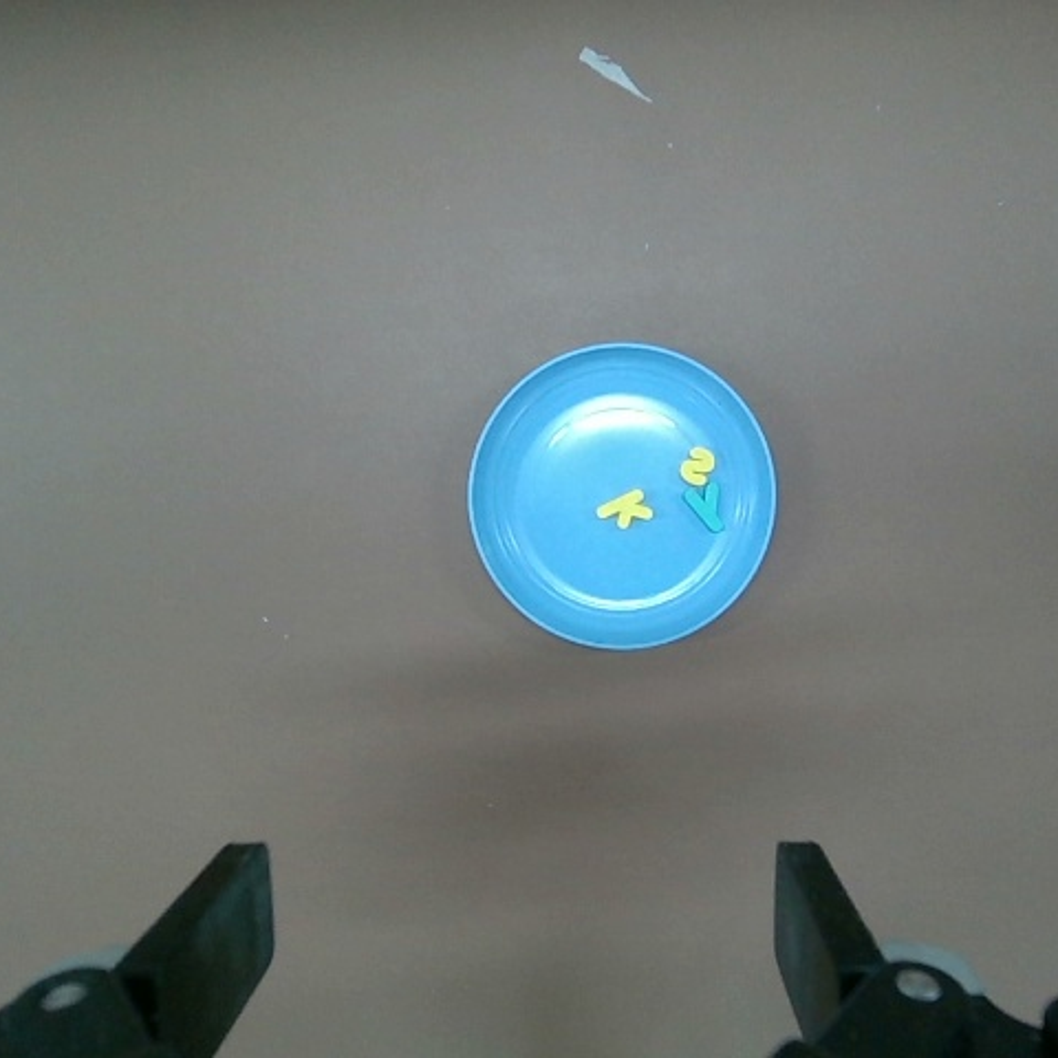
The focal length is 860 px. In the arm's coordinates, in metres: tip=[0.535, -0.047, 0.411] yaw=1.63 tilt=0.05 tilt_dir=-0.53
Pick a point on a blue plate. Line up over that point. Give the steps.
Blue plate: at (574, 585)
Going straight down, the gripper lands at: (583, 551)
Gap right in the image ≈ -0.006 m
Gap up in the image ≈ -0.023 m
Image right, in the arm's axes = (cos(yaw), sin(yaw)) = (cos(1.63), sin(1.63)) = (-0.059, 0.998)
Image up, in the arm's axes = (-sin(yaw), cos(yaw)) = (-0.998, -0.059)
Move = gap right × image right + gap up × image up = -0.006 × (-0.059, 0.998) + (-0.023) × (-0.998, -0.059) = (0.023, -0.005) m
New position = tip + move = (0.535, -0.047) + (0.023, -0.005) = (0.558, -0.052) m
Distance to move = √(0.023² + (-0.005)²) = 0.024 m
Already lined up (within 0.02 m)? 0.024 ≥ 0.02, so no
